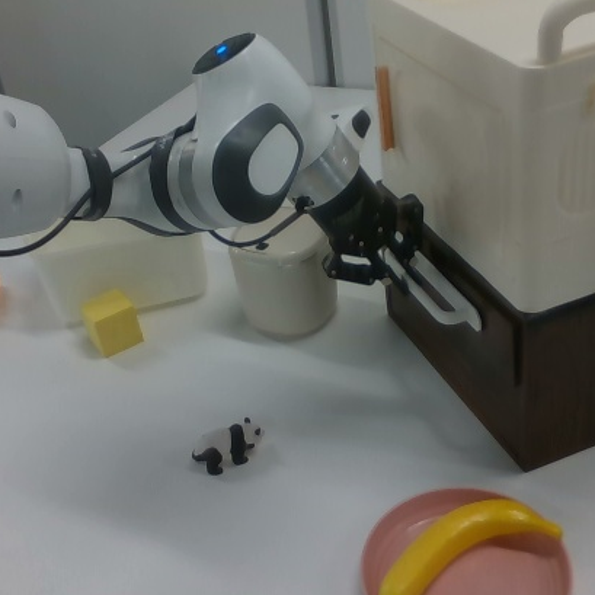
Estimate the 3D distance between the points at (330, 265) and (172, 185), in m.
0.23
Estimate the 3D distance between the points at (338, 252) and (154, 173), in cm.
23.3
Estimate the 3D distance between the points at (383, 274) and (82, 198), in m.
0.36
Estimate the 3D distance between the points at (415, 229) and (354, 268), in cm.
8.1
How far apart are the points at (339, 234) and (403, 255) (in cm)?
9.4
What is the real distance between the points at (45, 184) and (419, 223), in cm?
45.4
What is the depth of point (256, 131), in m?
0.78
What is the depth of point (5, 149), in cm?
60.4
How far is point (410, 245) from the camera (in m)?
0.98
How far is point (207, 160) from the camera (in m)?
0.77
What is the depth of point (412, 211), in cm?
95.1
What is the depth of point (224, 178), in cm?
76.8
